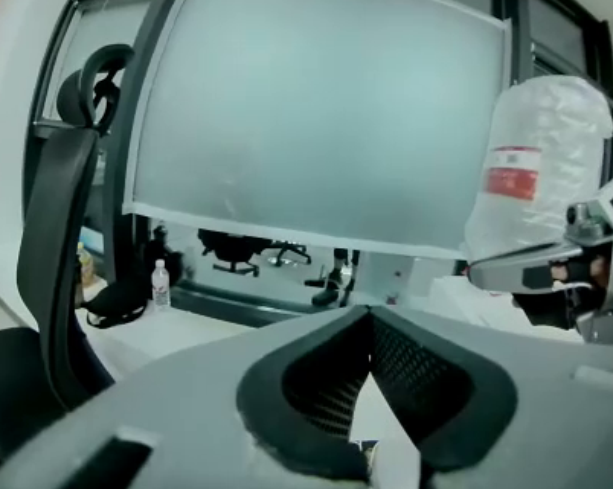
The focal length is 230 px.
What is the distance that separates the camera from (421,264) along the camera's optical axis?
1175 mm

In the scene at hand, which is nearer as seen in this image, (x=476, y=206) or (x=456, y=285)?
(x=476, y=206)

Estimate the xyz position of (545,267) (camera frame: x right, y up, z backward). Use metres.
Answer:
(0.178, -0.029, -0.120)

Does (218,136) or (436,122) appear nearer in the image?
(436,122)

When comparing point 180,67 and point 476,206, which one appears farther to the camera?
point 180,67

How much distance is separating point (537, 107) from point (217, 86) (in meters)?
1.06

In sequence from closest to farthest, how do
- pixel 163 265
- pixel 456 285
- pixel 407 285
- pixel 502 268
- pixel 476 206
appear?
1. pixel 502 268
2. pixel 476 206
3. pixel 456 285
4. pixel 163 265
5. pixel 407 285

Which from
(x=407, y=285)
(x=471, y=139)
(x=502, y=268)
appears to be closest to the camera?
(x=502, y=268)

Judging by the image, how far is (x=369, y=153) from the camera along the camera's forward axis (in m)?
0.82

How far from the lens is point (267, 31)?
2.336 ft

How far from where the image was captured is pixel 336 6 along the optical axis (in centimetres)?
64.0

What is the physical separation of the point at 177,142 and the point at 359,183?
2.573 ft

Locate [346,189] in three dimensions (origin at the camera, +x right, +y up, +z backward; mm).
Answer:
(154, 214, -873)

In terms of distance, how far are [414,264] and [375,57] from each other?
3.462ft

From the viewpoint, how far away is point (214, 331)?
0.95 m

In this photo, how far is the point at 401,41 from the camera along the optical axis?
65.1 centimetres

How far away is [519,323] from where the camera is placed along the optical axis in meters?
0.31

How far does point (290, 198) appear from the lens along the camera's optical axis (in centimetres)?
91.0

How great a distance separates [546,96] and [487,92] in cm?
71.4

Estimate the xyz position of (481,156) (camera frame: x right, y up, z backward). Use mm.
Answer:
(750, 367, -755)

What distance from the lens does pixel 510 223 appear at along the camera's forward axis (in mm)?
318

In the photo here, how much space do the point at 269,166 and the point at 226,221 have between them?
28.8 cm

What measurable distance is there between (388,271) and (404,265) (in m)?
0.10
